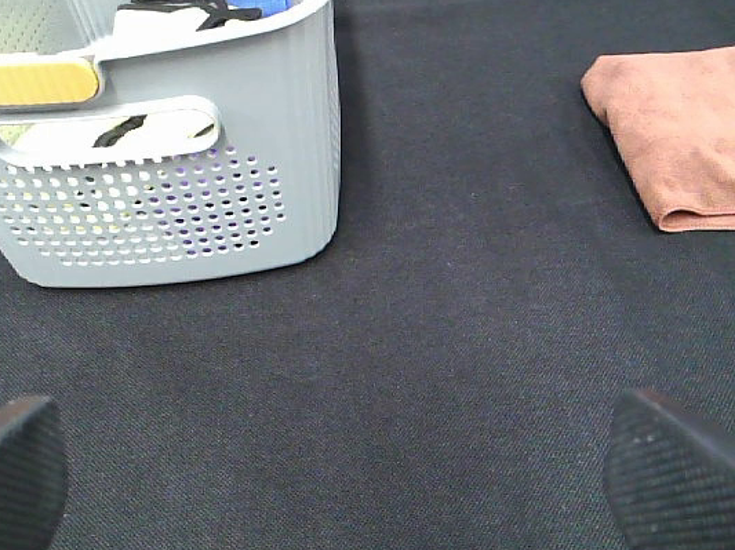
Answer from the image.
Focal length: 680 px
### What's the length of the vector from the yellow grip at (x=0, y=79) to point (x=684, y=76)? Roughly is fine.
19in

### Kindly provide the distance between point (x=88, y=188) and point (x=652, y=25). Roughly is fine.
20in

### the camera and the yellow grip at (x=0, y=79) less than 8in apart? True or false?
False

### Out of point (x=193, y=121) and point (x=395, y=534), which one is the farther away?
Point (x=193, y=121)

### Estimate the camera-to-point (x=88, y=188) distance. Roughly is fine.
15in

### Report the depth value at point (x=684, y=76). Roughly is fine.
21in

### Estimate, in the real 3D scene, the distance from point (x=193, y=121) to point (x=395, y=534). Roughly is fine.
11in

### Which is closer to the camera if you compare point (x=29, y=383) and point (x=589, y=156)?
Point (x=29, y=383)

